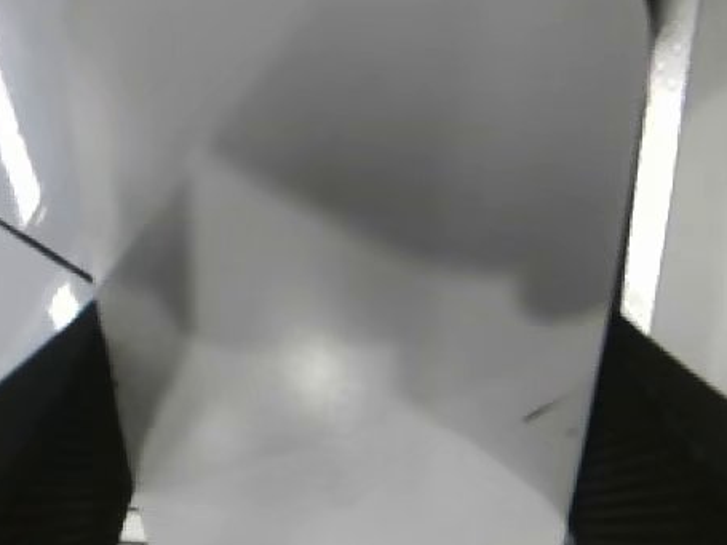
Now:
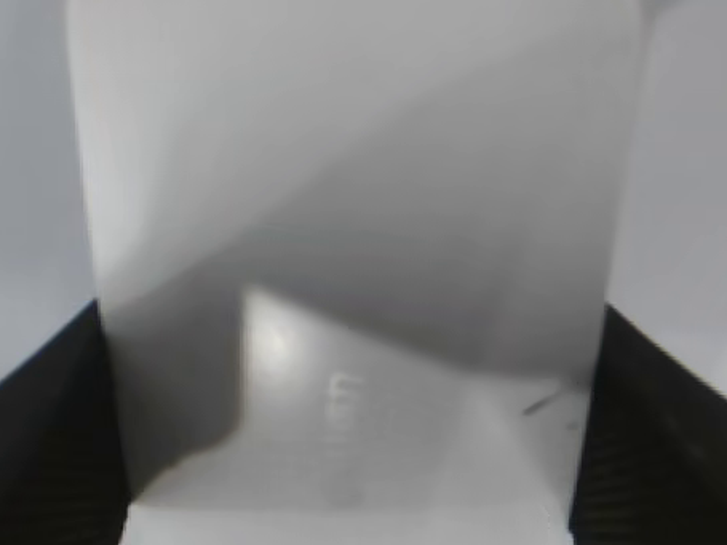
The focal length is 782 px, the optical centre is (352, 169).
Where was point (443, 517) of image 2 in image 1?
out of view
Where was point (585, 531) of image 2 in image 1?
on the gripper
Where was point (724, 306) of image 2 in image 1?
out of view
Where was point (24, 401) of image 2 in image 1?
on the gripper
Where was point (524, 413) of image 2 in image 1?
moved
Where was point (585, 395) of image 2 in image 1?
on the gripper
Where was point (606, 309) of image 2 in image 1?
on the gripper
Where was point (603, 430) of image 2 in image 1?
on the gripper
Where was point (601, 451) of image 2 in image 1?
on the gripper
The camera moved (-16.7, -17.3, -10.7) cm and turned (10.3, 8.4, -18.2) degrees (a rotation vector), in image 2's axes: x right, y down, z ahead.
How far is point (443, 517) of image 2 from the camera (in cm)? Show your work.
Match in image 1: out of view, so can't triangulate
Estimated depth ≈ 10.5 cm
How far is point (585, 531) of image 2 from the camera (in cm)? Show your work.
Match in image 1: it moves with the camera, so can't triangulate
Estimated depth ≈ 10.0 cm
